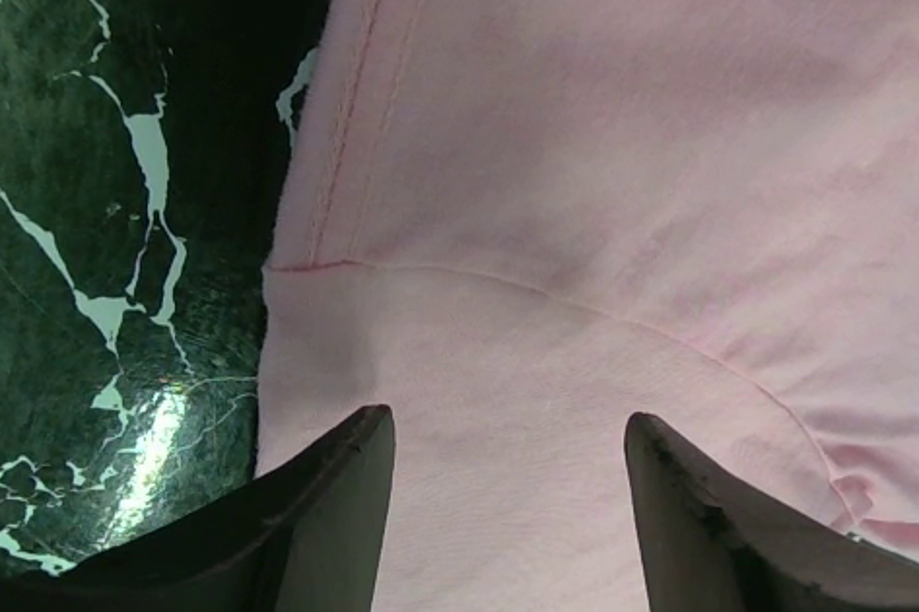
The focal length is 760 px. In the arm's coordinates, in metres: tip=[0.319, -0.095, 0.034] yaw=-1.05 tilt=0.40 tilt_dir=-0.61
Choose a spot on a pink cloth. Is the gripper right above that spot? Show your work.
Pink cloth: at (747, 150)
Going straight down, the gripper lands at: (474, 354)
Error right in the picture ≈ 0.060 m
Error up in the picture ≈ 0.040 m
Picture right, in the arm's axes = (cos(yaw), sin(yaw)) = (cos(-1.05), sin(-1.05)) = (0.498, -0.867)
Picture up, in the arm's axes = (-sin(yaw), cos(yaw)) = (0.867, 0.498)
Move = error right × picture right + error up × picture up = 0.060 × (0.498, -0.867) + 0.040 × (0.867, 0.498) = (0.065, -0.032) m
New position = tip + move = (0.319, -0.095) + (0.065, -0.032) = (0.384, -0.127) m
Distance to move = √(0.065² + (-0.032)²) = 0.072 m
Lined up (within 0.02 m)? 0.072 ≥ 0.02, so no
